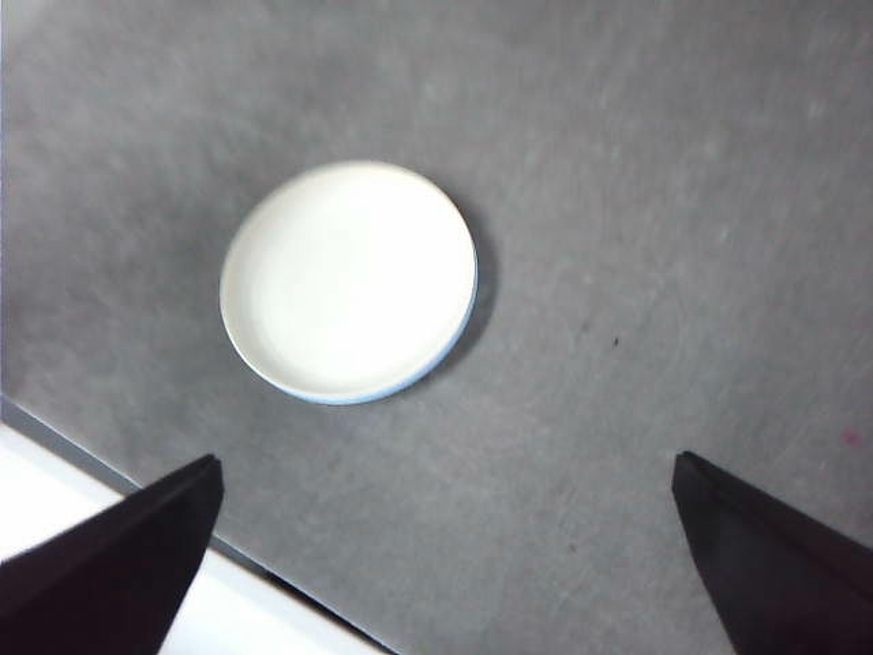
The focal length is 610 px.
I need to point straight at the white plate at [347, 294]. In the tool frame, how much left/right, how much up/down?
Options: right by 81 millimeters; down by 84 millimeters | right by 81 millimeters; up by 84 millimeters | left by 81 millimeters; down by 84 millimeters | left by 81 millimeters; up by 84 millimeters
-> left by 81 millimeters; down by 84 millimeters
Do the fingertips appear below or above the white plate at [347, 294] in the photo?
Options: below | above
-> below
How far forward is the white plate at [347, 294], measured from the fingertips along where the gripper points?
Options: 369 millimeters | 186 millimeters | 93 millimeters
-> 369 millimeters
